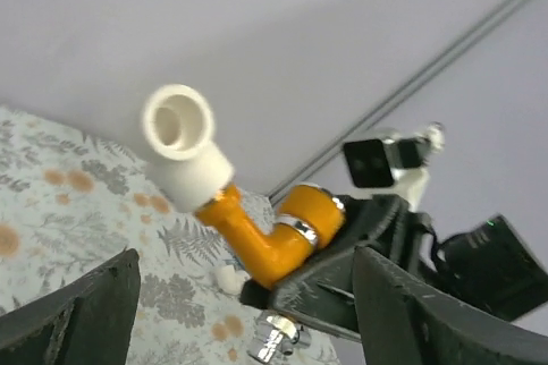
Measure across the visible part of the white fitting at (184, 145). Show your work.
Physical span ≈ 3.2 cm
Endpoints: (147, 160), (213, 135)
Span in the image = √((213 − 147)² + (160 − 135)²) = 71 px
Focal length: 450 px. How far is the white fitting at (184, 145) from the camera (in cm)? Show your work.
Depth = focal length × physical span / span in the image = 450 × 3.2 / 71 = 20.3 cm
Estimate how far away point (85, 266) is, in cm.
57.5
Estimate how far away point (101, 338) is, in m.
0.111
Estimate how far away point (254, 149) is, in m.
0.950
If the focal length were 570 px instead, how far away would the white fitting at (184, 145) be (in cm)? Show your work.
Depth = focal length × physical span / span in the image = 570 × 3.2 / 71 = 25.7 cm
